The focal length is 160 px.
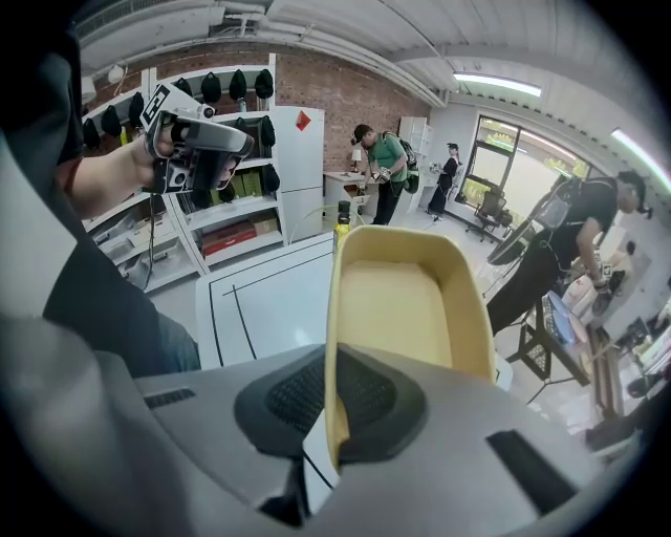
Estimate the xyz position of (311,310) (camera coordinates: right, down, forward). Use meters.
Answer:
(-0.057, 0.116, 0.396)

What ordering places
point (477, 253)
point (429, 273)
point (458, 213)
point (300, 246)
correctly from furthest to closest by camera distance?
point (458, 213), point (477, 253), point (300, 246), point (429, 273)

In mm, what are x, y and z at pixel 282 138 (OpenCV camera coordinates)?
(-492, -1213, 1231)

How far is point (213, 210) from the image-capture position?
4.434 ft

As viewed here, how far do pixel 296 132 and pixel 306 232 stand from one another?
3.846 ft

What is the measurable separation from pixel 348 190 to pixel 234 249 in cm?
167.0

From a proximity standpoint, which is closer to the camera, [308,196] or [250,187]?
[250,187]

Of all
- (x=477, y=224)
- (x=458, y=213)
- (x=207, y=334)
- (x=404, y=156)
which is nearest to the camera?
(x=207, y=334)

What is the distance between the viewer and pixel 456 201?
3.240m

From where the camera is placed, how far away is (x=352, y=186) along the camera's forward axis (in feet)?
6.976

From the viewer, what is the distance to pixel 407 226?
263.8 centimetres

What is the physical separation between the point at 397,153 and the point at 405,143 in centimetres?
27.2

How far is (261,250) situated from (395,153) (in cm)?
194.3

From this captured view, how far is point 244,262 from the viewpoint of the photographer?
52.1 cm

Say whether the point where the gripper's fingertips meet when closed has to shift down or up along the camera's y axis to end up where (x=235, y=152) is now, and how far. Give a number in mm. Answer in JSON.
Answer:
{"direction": "up", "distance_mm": 188}

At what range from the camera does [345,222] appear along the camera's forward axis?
1.404 feet

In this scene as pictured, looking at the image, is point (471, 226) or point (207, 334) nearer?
point (207, 334)

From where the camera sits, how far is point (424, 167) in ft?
10.053

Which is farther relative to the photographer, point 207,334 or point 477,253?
point 477,253

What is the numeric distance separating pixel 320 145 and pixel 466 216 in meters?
3.566

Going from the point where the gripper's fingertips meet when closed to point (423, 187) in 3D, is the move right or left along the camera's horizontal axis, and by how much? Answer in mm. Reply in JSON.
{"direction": "right", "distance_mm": 1933}

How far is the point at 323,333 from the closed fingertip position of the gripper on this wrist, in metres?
0.266

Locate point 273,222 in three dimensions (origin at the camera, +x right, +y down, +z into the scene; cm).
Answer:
(-75.8, -53.5, 185.6)

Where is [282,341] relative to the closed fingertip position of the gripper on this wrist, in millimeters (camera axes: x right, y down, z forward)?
(-109, 117, 221)

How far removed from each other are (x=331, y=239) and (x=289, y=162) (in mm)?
1290

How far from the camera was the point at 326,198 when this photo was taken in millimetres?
2343

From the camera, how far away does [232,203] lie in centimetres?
142.2
